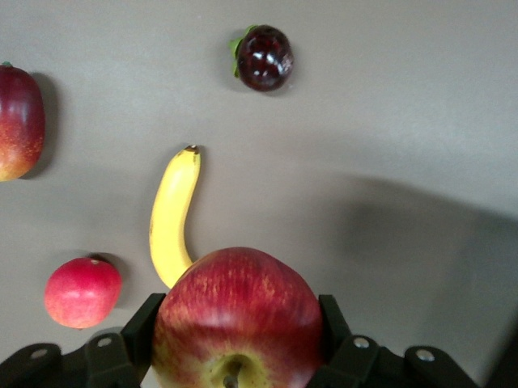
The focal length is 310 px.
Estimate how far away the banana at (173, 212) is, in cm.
36.5
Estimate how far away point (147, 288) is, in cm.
40.8
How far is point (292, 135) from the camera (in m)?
0.365
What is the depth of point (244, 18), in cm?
33.3
